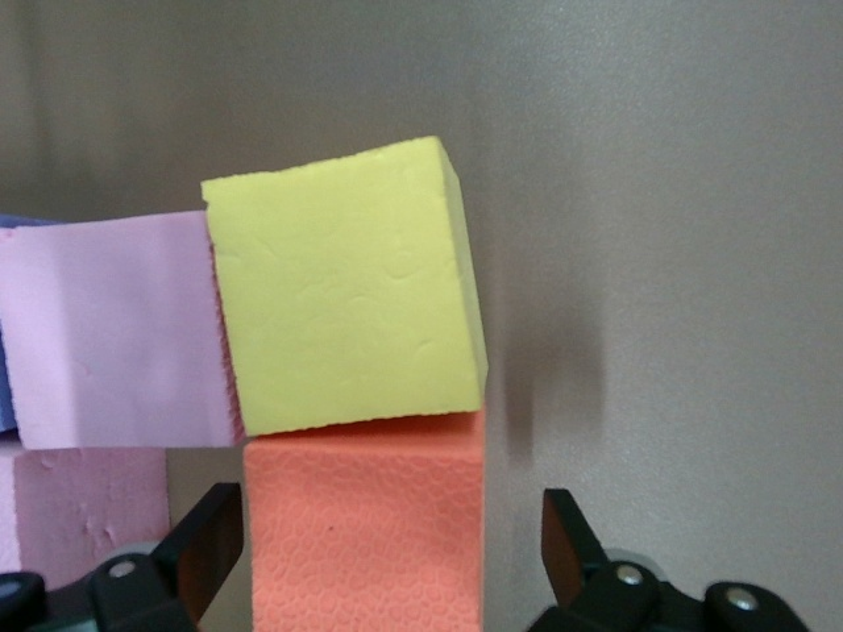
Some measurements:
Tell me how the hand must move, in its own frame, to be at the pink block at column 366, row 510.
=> 0.003 m to the left, then 0.022 m up, then 0.043 m back
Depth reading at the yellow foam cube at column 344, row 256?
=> 0.118 m
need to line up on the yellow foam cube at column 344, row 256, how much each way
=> 0.008 m to the left, then 0.081 m up
